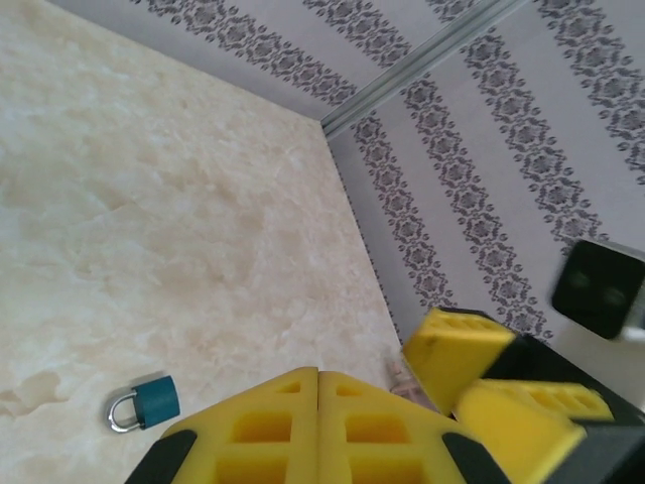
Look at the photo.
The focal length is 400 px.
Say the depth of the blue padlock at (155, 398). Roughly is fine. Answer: 35 cm
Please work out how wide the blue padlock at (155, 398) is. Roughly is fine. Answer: 4 cm
